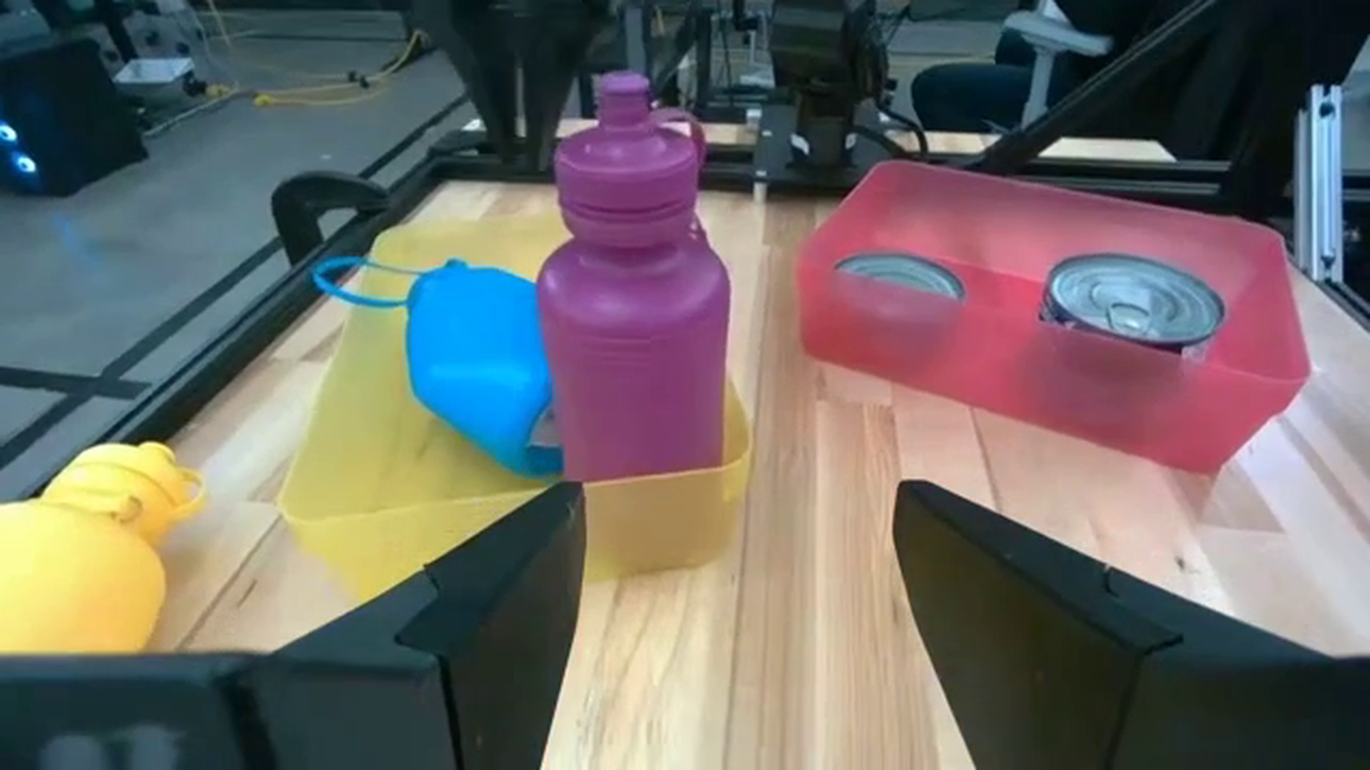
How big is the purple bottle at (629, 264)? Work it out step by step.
Physical span ≈ 14.3 cm
Edges: (609, 76), (653, 473)
Apparent span = sqrt((653 - 609)^2 + (473 - 76)^2) = 399 px
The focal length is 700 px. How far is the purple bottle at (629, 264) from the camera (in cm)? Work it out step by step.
Depth = focal length * physical span / apparent span = 700 * 14.3 / 399 = 25.1 cm
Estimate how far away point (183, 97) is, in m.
3.556
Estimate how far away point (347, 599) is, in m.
0.305
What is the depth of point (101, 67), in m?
2.880
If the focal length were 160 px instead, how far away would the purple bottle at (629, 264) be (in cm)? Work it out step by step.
Depth = focal length * physical span / apparent span = 160 * 14.3 / 399 = 5.7 cm
